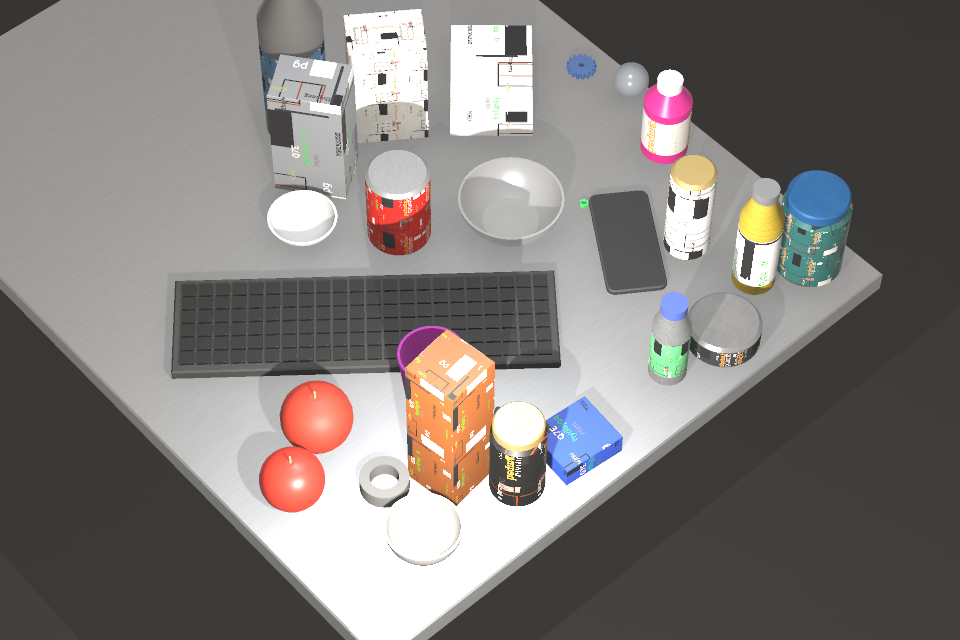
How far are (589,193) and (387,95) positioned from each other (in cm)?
26.4

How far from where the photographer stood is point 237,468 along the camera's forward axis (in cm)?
271.5

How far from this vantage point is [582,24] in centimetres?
433.3

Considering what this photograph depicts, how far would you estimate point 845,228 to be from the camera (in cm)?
279.7

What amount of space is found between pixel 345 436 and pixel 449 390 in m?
0.211

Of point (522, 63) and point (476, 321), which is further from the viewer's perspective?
point (522, 63)

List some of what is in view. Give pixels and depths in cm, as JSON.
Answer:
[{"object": "jar", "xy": [814, 228], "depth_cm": 277.9}]

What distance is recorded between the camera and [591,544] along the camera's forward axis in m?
3.702

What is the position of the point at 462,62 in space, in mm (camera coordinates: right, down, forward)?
(-21, -313, 3037)

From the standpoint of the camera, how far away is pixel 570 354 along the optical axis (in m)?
2.808

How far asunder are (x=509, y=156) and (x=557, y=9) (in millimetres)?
1418

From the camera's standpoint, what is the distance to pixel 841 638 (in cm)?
360.9

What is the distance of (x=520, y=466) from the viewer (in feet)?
8.587

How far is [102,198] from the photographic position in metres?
2.941

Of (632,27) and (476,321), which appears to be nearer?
(476,321)

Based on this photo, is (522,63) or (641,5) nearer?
(522,63)

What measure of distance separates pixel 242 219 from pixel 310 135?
0.461ft

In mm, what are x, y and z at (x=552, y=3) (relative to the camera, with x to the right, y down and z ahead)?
(127, -553, 4363)
